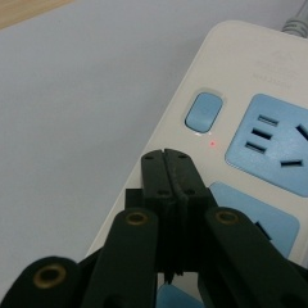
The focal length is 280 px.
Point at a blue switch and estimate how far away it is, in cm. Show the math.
Position in the image: (203, 112)
Opposite edges: (192, 106), (215, 118)
Size in pixels = √((215 - 192)² + (118 - 106)²) = 26 px
Real size ≈ 1.1 cm
Distance = focal length · real size / size in pixels = 280 · 1.1 / 26 = 11.8 cm
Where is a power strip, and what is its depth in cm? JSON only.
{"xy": [281, 122], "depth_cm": 11.0}
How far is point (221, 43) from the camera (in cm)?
12.7
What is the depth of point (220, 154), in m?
0.111
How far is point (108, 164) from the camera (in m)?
0.151
